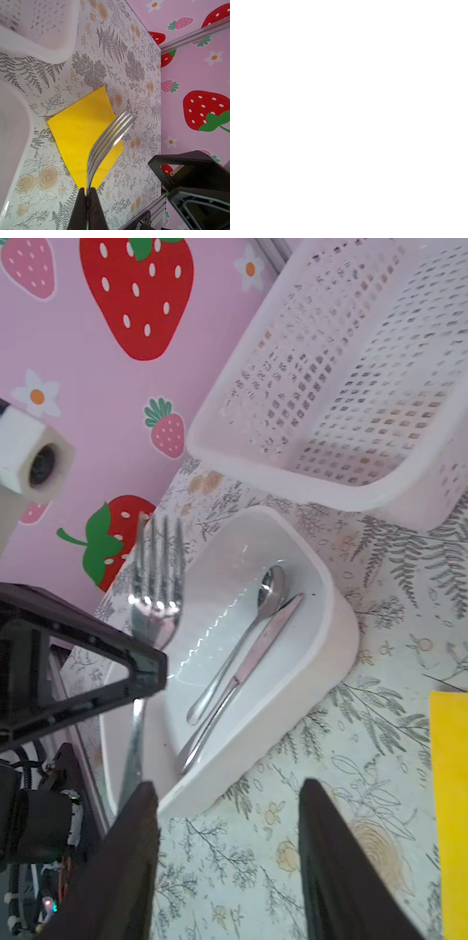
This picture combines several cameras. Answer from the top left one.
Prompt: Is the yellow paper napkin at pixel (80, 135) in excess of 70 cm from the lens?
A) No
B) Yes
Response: A)

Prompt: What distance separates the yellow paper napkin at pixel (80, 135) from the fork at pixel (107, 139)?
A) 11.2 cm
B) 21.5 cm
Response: B)

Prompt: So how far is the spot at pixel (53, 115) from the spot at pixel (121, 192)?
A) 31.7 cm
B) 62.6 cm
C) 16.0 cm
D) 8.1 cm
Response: A)

